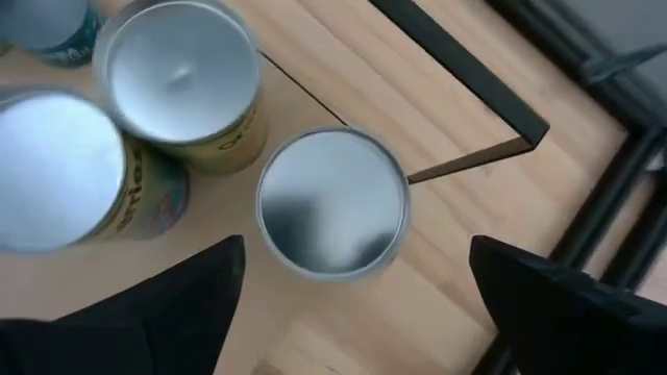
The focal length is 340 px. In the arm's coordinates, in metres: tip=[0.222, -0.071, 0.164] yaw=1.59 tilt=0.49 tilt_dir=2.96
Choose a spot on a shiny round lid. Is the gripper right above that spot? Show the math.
Shiny round lid: pixel (60, 142)
Spot straight below the gripper: (346, 242)
Error right in the picture ≈ -0.118 m
Error up in the picture ≈ 0.041 m
Picture right, in the arm's axes = (cos(yaw), sin(yaw)) = (cos(1.59), sin(1.59)) = (-0.019, 1.000)
Picture up, in the arm's axes = (-sin(yaw), cos(yaw)) = (-1.000, -0.019)
Move = error right × picture right + error up × picture up = -0.118 × (-0.019, 1.000) + 0.041 × (-1.000, -0.019) = (-0.039, -0.119) m
Goal = tip + move = (0.222, -0.071) + (-0.039, -0.119) = (0.183, -0.190) m
Distance to move = √((-0.039)² + (-0.119)²) = 0.125 m
Lined up (within 0.02 m)? 0.125 ≥ 0.02, so no
